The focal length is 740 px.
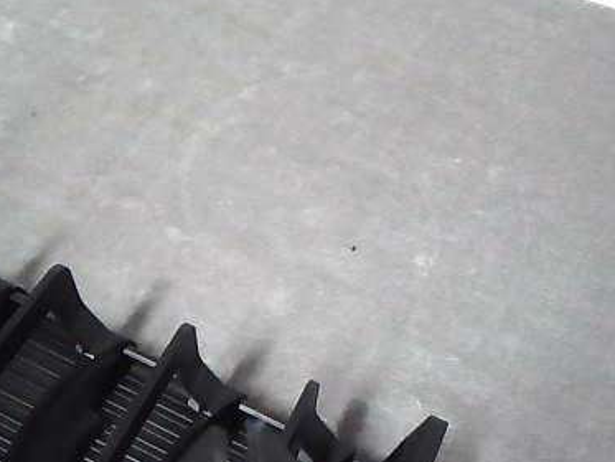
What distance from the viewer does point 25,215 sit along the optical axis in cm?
42.3

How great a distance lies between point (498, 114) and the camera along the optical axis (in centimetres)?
50.8

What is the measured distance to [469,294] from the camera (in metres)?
0.420

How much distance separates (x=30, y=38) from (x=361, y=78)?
232 mm

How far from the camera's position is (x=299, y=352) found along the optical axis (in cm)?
38.8

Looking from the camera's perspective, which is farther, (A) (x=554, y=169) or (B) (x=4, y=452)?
(A) (x=554, y=169)

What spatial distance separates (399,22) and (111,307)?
1.004ft

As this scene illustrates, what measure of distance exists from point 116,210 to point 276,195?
0.315 feet

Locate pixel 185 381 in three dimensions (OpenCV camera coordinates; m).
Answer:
(-0.054, 0.068, 0.326)

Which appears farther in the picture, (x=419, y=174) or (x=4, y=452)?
(x=419, y=174)

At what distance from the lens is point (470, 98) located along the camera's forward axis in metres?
0.515

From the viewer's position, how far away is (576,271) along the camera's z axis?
436mm

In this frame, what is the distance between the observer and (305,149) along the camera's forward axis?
0.475m

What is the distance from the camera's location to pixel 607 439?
37.6cm

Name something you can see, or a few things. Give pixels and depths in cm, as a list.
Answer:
- rack [25, 393]: 32.9 cm

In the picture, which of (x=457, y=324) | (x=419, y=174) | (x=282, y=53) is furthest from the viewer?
(x=282, y=53)

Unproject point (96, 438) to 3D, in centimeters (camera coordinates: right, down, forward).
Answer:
(-9.9, 9.7, 33.8)

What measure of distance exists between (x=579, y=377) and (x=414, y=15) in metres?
0.293
